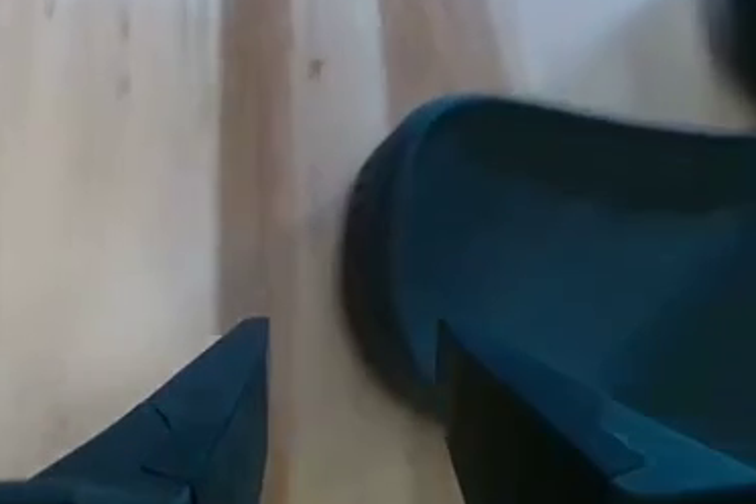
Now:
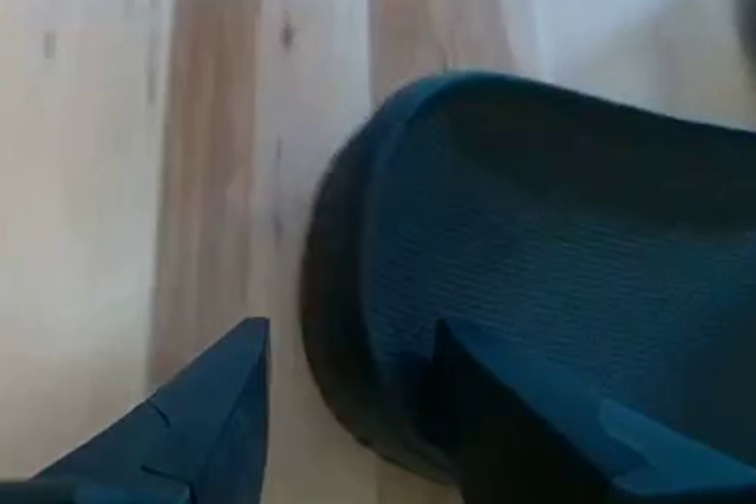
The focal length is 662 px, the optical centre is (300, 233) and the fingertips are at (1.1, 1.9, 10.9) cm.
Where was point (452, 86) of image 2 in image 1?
[455, 108]
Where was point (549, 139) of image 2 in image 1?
[538, 141]
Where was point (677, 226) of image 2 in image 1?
[650, 207]
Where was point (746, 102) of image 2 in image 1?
[710, 98]
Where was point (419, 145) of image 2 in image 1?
[432, 160]
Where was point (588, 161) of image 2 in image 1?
[572, 158]
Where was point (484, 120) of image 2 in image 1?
[486, 135]
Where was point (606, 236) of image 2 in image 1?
[589, 220]
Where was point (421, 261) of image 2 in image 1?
[436, 251]
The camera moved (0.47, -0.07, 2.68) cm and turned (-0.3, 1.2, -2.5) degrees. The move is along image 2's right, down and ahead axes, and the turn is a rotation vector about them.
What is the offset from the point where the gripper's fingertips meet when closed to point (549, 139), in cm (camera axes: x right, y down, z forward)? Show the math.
In image 1: (538, 141)
Lens distortion: small
With the camera's turn undone = (538, 141) rotated by (0.3, -1.2, 2.5) degrees = (526, 148)
Parallax in x = 526 − 549 = -23 px
Pixels from centre = 526 − 300 = 226 px
Depth = (focal length × move right − pixels from centre × move ahead) / parallax = (662 × 0.47 − 226 × 2.68) / (-23) = (311.14 − 605.68) / (-23) = -294.54 / (-23) = 12.8 cm
Right of the camera = (x − centre x) × depth / focal length = (549 − 300) × 12.8 / 662 = 4.8 cm
Down from the camera = (y − centre y) × depth / focal length = (139 − 233) × 12.8 / 662 = -1.8 cm
Offset = (right, down, depth) − fingertips = (4.8, -1.8, 12.8) − (1.1, 1.9, 10.9) = (3.7, -3.7, 1.9) cm
Between the fingers? no
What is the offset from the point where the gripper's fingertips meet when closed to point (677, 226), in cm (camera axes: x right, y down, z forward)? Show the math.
In image 1: (650, 207)
Lens distortion: small
With the camera's turn undone = (650, 207) rotated by (0.3, -1.2, 2.5) degrees = (633, 219)
Parallax in x = 633 − 677 = -44 px
Pixels from centre = 633 − 300 = 333 px
Depth = (focal length × move right − pixels from centre × move ahead) / parallax = (662 × 0.47 − 333 × 2.68) / (-44) = (311.14 − 892.44) / (-44) = -581.3 / (-44) = 13.2 cm
Right of the camera = (x − centre x) × depth / focal length = (677 − 300) × 13.2 / 662 = 7.5 cm
Down from the camera = (y − centre y) × depth / focal length = (226 − 233) × 13.2 / 662 = -0.1 cm
Offset = (right, down, depth) − fingertips = (7.5, -0.1, 13.2) − (1.1, 1.9, 10.9) = (6.4, -2.0, 2.3) cm
Between the fingers? no
